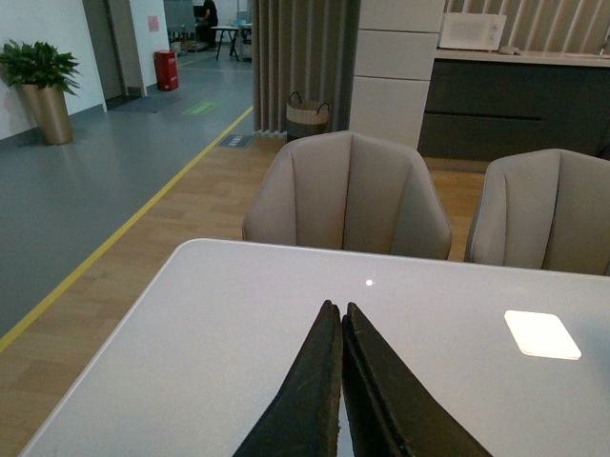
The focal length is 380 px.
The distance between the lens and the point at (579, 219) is 86.0 centimeters.
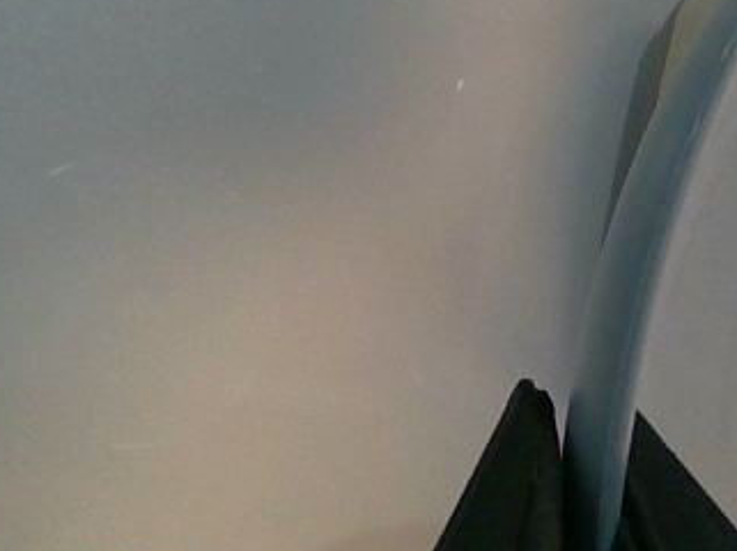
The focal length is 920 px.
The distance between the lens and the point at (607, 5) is 45.8 centimeters.
